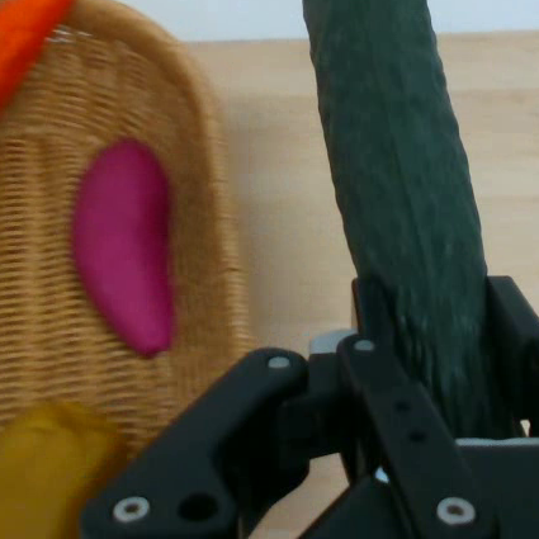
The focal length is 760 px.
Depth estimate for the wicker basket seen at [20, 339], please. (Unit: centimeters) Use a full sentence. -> Seen from the camera, the wicker basket seen at [20, 339] lies at a depth of 38.6 cm.
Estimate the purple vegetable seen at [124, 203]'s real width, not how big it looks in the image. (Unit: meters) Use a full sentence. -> A grasp on the purple vegetable seen at [124, 203] requires a jaw opening of about 0.043 m.
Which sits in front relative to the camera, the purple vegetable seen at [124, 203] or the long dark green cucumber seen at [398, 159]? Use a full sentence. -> When the purple vegetable seen at [124, 203] and the long dark green cucumber seen at [398, 159] are compared by distance to the camera, the closer is the long dark green cucumber.
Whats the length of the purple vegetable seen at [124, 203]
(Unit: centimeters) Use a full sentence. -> Judging from the image, the purple vegetable seen at [124, 203] is about 10.3 cm long.
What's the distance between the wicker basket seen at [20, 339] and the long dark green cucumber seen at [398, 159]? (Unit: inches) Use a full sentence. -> The wicker basket seen at [20, 339] and the long dark green cucumber seen at [398, 159] sit about 10.6 in from each other.
